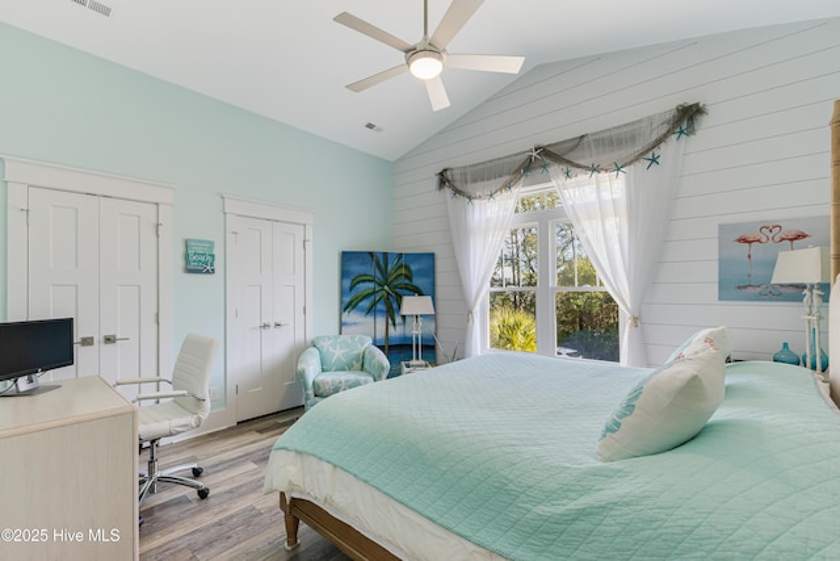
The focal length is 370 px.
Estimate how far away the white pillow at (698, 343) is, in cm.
190.6
